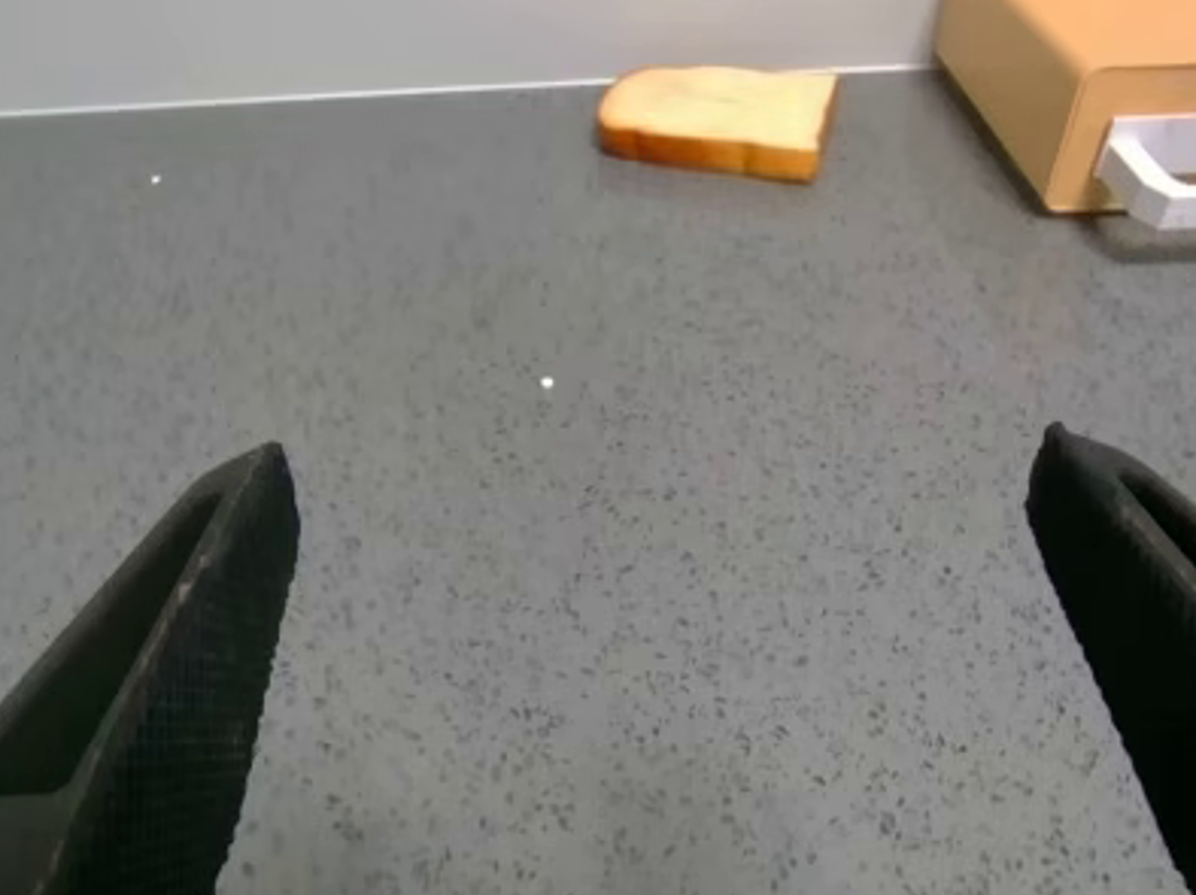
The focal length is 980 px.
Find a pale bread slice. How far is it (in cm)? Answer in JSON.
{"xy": [708, 116], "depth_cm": 57.4}
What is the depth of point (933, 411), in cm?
43.3
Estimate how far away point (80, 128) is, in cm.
61.7
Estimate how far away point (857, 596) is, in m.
0.367
